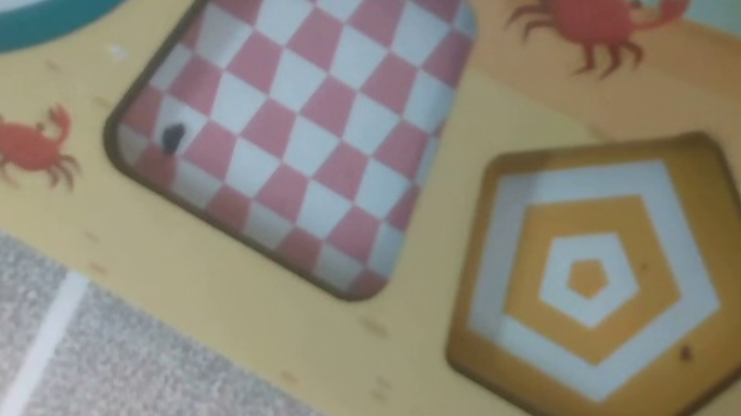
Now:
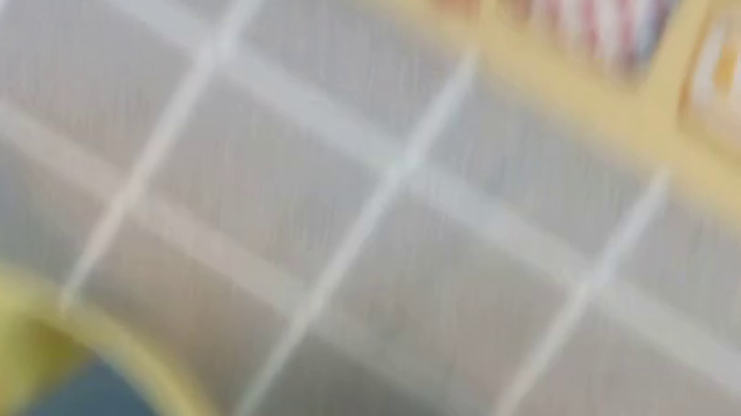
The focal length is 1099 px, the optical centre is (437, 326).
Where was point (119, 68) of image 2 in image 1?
out of view
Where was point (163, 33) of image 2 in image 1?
out of view
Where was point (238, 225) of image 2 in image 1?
out of view
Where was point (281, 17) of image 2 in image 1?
out of view
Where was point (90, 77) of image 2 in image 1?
out of view
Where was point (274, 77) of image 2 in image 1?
out of view
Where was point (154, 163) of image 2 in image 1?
out of view
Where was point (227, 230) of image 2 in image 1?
out of view
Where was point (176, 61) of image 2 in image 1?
out of view
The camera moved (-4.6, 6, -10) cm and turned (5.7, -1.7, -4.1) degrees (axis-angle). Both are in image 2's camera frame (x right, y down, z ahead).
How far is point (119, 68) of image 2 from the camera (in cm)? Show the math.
Same point in image 1: out of view, so can't triangulate
Estimated depth: about 24.5 cm
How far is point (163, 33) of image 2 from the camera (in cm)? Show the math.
Same point in image 1: out of view, so can't triangulate
Estimated depth: about 24.2 cm
